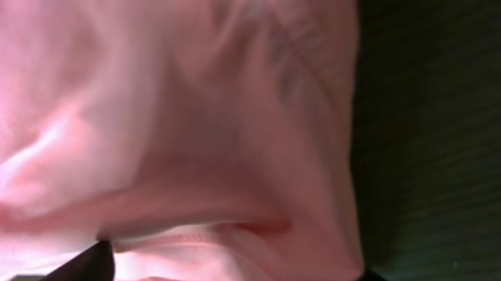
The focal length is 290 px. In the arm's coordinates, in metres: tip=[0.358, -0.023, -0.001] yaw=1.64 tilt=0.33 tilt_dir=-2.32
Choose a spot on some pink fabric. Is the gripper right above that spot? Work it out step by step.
Pink fabric: pixel (142, 117)
Going straight down, the gripper lands at: (218, 259)
Offset right in the picture ≈ -0.027 m
Offset up in the picture ≈ 0.047 m
Picture right, in the arm's axes = (cos(yaw), sin(yaw)) = (cos(1.64), sin(1.64)) = (-0.069, 0.998)
Picture up, in the arm's axes = (-sin(yaw), cos(yaw)) = (-0.998, -0.069)
Move = offset right * picture right + offset up * picture up = -0.027 * (-0.069, 0.998) + 0.047 * (-0.998, -0.069) = (-0.045, -0.030) m
Target = tip + move = (0.358, -0.023) + (-0.045, -0.030) = (0.313, -0.053) m
Distance to move = sqrt((-0.045)^2 + (-0.030)^2) = 0.054 m
Lined up (within 0.02 m)? 0.054 >= 0.02, so no
